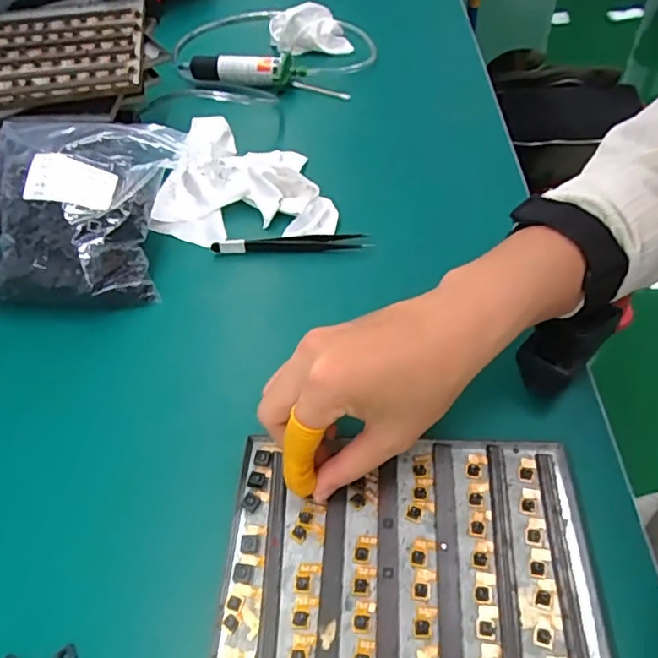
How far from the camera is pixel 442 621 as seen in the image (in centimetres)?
26.8

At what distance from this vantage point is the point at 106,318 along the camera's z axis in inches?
16.22

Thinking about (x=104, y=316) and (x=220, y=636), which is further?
(x=104, y=316)

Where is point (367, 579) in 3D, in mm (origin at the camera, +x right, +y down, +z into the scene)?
(19, 126, 281)

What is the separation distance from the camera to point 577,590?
0.271 m

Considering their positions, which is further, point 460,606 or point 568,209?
point 568,209

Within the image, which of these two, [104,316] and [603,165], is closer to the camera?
[603,165]

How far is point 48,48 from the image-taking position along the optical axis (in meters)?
0.496

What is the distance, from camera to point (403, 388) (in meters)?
0.265

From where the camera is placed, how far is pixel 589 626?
26.1 cm

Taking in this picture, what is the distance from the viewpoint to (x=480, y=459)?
31.7 cm

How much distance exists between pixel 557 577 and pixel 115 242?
34.5 cm

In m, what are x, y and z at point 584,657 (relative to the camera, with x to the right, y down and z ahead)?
(0.115, 0.148, 0.253)

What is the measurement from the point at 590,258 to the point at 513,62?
922 mm

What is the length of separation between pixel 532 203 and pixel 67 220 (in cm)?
30.7

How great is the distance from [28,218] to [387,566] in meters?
0.331

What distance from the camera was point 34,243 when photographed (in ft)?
1.278

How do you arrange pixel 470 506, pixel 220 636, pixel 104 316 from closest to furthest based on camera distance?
1. pixel 220 636
2. pixel 470 506
3. pixel 104 316

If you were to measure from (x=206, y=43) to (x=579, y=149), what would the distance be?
0.610 m

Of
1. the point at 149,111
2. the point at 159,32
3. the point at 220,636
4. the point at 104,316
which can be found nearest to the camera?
the point at 220,636

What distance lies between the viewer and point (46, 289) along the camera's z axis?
39.9cm

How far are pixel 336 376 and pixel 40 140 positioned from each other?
332 mm

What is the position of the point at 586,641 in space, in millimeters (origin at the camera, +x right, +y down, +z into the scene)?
(118, 143, 257)
